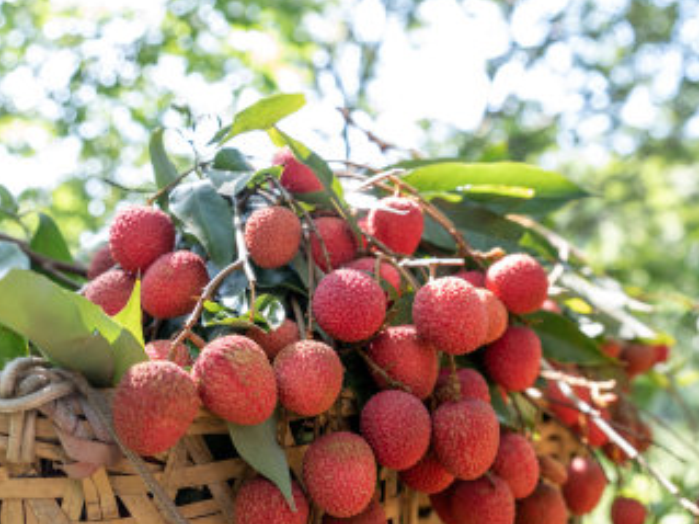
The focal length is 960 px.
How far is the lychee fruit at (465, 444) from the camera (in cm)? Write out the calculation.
Opposite edges: (463, 398), (463, 481)
Actual size ≈ 4.1 cm
Apparent size = 481 - 398 = 83 px
Distance from the camera = focal length · actual size / apparent size = 960 · 4.1 / 83 = 47.4 cm
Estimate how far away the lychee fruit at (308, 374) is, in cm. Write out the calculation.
Opposite edges: (308, 339), (308, 417)
Actual size ≈ 3.4 cm
Apparent size = 417 - 339 = 78 px
Distance from the camera = focal length · actual size / apparent size = 960 · 3.4 / 78 = 41.8 cm
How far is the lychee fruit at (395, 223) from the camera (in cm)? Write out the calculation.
Opposite edges: (395, 196), (395, 254)
Actual size ≈ 3.3 cm
Apparent size = 254 - 196 = 58 px
Distance from the camera = focal length · actual size / apparent size = 960 · 3.3 / 58 = 54.6 cm
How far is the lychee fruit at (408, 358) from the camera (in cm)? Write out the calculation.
Opposite edges: (373, 338), (431, 395)
Actual size ≈ 4.0 cm
Apparent size = √((431 - 373)² + (395 - 338)²) = 81 px
Distance from the camera = focal length · actual size / apparent size = 960 · 4.0 / 81 = 47.4 cm
